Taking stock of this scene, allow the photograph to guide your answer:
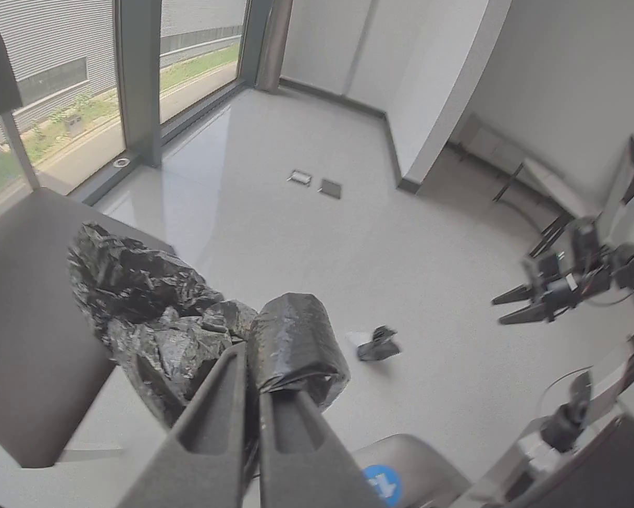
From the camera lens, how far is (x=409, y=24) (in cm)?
181.9

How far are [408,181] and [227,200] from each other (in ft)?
3.625

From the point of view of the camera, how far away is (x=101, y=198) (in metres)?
0.861

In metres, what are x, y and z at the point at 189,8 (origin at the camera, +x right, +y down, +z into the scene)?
(-0.590, -1.273, 0.932)

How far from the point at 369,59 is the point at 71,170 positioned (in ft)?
8.103

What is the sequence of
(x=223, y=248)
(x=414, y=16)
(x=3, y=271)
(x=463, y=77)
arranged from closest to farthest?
1. (x=3, y=271)
2. (x=223, y=248)
3. (x=463, y=77)
4. (x=414, y=16)

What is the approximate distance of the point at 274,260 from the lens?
1010 mm

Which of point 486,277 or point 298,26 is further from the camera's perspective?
point 298,26

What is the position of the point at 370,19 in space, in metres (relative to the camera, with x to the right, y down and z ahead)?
(0.590, -1.939, 1.824)

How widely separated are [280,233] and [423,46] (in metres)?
1.890

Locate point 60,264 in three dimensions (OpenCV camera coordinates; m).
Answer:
(-0.376, 0.033, 0.289)

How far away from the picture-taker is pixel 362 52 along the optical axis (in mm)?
2053

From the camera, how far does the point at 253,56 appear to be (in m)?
1.853

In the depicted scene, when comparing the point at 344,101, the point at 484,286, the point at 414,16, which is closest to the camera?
the point at 484,286

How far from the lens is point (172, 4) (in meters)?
0.802

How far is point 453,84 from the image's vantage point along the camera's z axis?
1185 mm

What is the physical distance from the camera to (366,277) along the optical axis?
44.17 inches

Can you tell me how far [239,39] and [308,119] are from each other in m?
0.891

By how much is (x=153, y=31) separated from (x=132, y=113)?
1.238 feet

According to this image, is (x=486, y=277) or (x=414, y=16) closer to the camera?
(x=486, y=277)

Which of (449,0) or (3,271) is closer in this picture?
(3,271)

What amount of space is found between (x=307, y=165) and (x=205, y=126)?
682 millimetres

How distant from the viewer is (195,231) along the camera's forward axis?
95.8 cm
